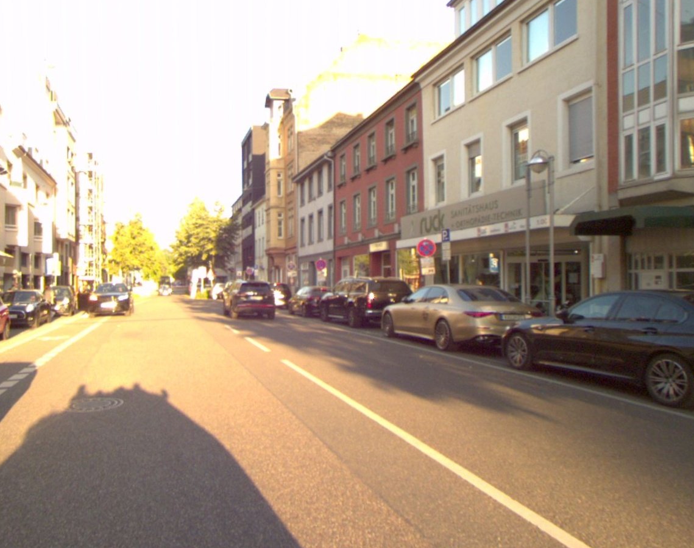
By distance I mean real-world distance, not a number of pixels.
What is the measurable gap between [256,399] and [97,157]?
6188 centimetres

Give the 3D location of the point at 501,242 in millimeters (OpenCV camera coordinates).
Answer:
(4412, -934, 18095)

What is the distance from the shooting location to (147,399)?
7333 mm

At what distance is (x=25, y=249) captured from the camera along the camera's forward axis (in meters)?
34.3

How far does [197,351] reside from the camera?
12068 millimetres

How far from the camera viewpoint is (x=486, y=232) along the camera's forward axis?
684 inches

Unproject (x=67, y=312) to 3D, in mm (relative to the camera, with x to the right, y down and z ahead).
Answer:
(-13878, 1894, 25289)

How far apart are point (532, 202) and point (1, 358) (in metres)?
13.7

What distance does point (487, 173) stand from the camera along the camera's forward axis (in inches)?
775

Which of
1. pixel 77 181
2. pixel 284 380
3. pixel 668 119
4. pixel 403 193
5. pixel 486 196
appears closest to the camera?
pixel 284 380

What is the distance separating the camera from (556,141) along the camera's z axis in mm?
16559

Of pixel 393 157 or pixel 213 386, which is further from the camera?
pixel 393 157

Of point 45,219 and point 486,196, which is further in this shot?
point 45,219

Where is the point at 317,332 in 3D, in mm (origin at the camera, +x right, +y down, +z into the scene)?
(-1084, 1872, 17891)

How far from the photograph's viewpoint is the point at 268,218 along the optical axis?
49.9 m

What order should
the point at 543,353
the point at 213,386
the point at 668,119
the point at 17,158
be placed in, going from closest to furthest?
the point at 213,386 → the point at 543,353 → the point at 668,119 → the point at 17,158

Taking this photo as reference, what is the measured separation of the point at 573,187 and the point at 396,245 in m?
11.2

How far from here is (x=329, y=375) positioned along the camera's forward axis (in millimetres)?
9459

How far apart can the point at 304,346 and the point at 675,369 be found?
25.7ft

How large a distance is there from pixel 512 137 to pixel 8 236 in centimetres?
2794

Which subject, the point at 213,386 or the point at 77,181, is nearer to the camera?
the point at 213,386

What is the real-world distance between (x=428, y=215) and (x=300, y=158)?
24.9m

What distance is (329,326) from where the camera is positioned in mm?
20572
